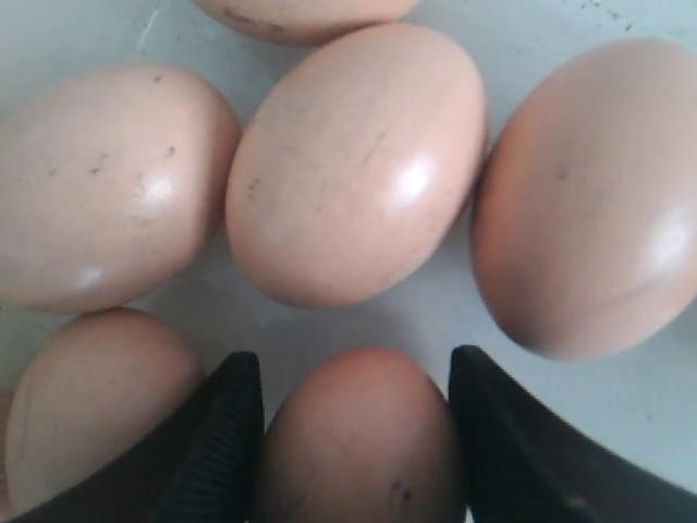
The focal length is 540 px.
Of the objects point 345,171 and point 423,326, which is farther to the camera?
point 423,326

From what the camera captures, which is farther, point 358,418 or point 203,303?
point 203,303

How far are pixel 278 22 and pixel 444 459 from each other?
0.083 meters

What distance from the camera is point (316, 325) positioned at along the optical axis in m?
0.137

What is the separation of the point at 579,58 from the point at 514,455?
0.218 feet

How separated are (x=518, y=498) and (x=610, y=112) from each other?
58mm

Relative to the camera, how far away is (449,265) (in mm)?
131

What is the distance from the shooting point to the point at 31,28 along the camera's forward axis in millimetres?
142

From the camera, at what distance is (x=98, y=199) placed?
9.5 cm

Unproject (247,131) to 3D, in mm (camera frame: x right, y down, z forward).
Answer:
(-18, -19, 96)

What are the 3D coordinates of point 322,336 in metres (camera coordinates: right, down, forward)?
(-0.006, 0.025, 0.137)

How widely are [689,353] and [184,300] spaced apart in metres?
0.122

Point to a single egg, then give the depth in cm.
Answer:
(355, 436), 9.0 cm

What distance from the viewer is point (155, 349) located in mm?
104

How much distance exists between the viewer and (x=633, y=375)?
0.414ft

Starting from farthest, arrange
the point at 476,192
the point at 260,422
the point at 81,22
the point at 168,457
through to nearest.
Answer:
1. the point at 81,22
2. the point at 260,422
3. the point at 476,192
4. the point at 168,457

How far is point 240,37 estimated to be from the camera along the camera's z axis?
13.4 cm

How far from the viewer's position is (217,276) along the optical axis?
13.8cm
